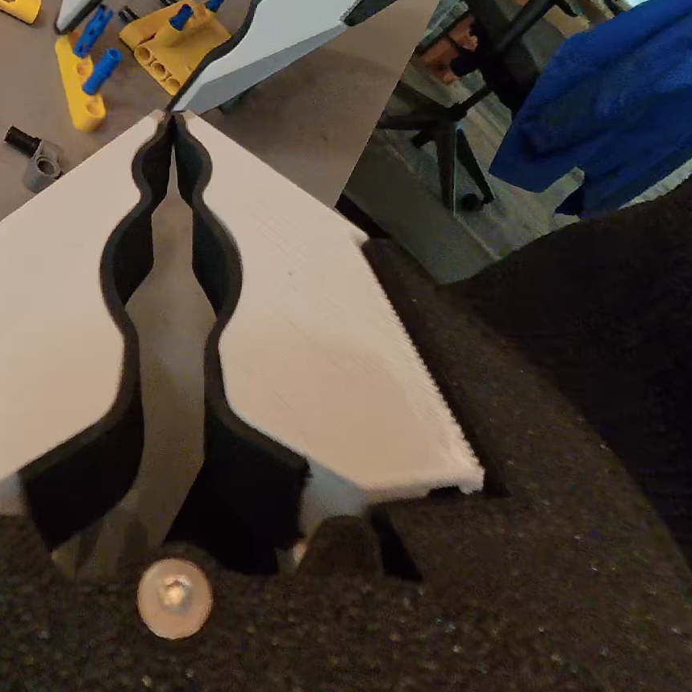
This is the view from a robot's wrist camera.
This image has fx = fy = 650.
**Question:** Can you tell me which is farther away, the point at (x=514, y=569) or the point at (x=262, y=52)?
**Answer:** point at (x=262, y=52)

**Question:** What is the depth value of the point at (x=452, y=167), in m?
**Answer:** 2.012

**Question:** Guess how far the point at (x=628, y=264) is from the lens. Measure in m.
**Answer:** 0.252

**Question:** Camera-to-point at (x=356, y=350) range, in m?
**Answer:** 0.084

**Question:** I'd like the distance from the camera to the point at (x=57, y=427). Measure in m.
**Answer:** 0.068

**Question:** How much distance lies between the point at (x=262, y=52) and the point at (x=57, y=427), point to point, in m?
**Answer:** 0.144

